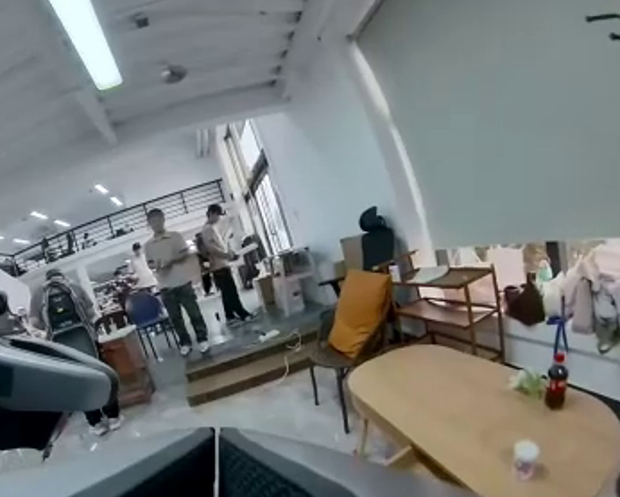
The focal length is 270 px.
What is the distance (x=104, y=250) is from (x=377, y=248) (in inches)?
153.08

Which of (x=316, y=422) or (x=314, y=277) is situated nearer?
(x=316, y=422)

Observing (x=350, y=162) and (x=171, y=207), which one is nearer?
(x=350, y=162)

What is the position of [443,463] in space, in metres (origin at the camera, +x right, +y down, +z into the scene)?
(0.376, 0.507, 0.564)

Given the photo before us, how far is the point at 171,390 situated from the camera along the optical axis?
2214 millimetres

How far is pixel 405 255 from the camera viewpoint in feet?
6.64

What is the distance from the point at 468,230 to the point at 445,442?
1524 mm

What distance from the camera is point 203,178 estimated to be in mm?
4396

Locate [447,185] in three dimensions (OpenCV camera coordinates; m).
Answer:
(0.951, -0.440, 1.923)

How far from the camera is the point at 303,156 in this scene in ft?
10.56

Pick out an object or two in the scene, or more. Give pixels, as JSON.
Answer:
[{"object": "bottle", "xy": [554, 379]}]

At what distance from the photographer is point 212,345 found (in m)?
2.75

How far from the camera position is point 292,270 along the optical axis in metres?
3.26

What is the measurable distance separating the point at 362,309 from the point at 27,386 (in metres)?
1.59

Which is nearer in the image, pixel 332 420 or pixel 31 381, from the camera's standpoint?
pixel 31 381

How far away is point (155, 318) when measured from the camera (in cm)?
272.8

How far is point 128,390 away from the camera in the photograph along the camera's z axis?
75.11 inches

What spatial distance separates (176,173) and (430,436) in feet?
15.38
